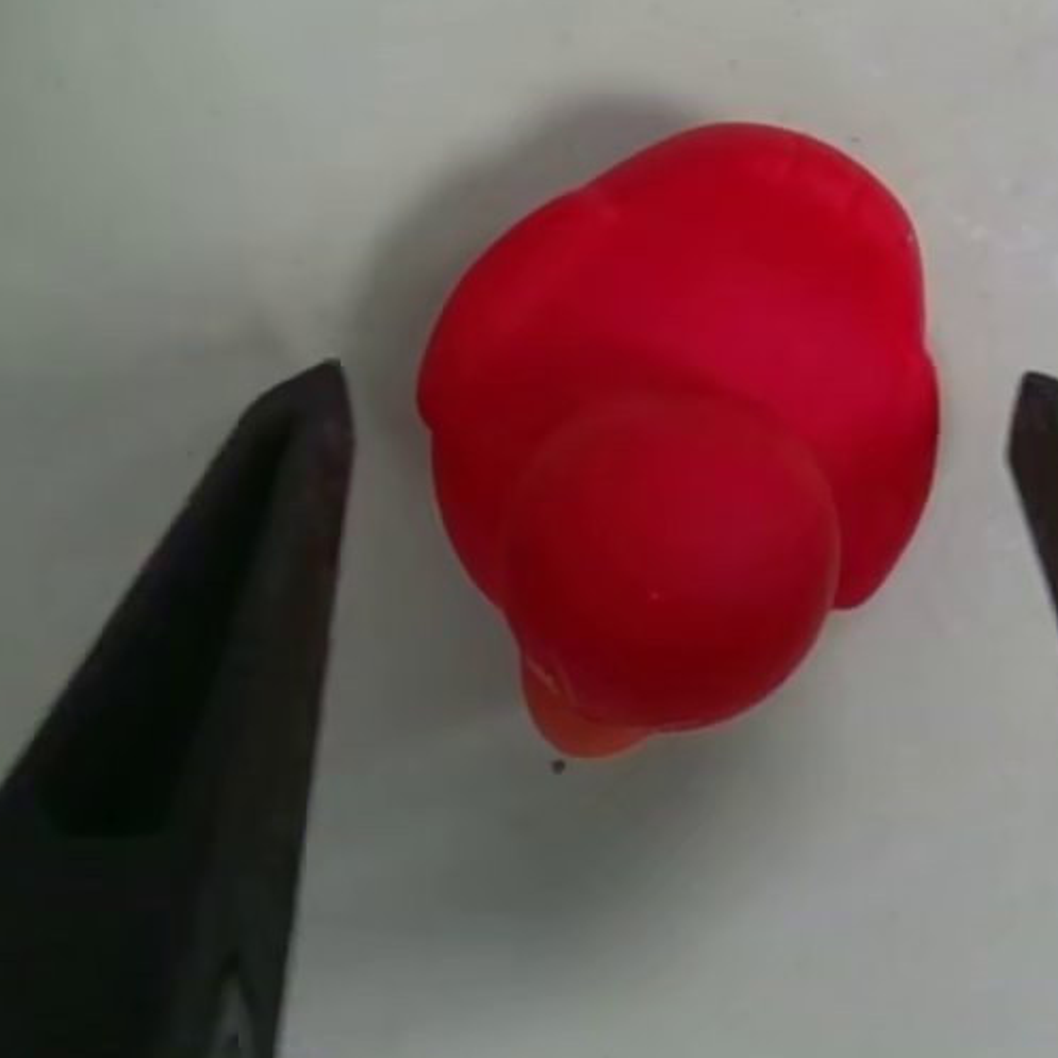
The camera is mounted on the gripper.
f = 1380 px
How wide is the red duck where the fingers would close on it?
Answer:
Approximately 0.045 metres
